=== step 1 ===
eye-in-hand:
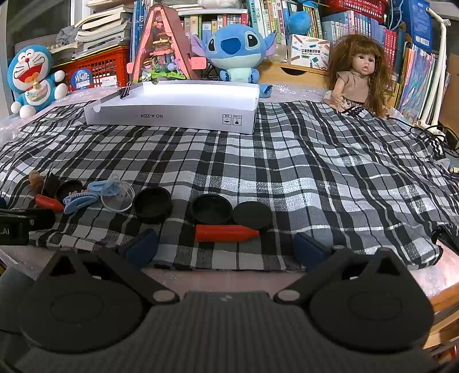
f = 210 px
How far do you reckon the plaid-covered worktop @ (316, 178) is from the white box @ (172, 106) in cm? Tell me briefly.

Best guess: 20.8 centimeters.

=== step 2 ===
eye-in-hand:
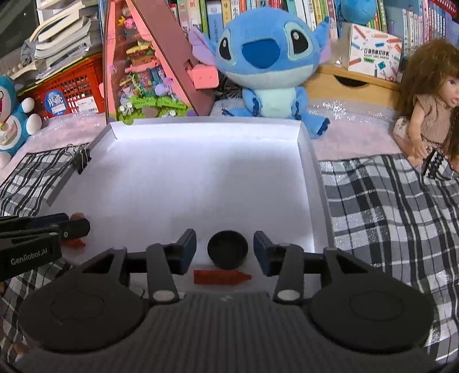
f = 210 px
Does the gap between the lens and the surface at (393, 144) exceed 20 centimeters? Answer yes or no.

yes

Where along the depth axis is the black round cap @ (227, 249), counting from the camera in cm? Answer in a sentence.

The depth is 17.1 centimeters.

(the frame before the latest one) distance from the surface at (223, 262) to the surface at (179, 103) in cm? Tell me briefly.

About 35.0 centimeters, straight-line.

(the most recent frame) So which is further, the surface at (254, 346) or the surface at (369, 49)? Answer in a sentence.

The surface at (369, 49), it's more distant.

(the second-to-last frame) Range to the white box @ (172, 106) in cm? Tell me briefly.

Estimated at 27.9 centimeters.

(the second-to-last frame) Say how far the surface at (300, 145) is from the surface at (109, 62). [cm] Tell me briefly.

About 61.7 centimeters.

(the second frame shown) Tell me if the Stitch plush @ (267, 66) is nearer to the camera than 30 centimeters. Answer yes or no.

yes

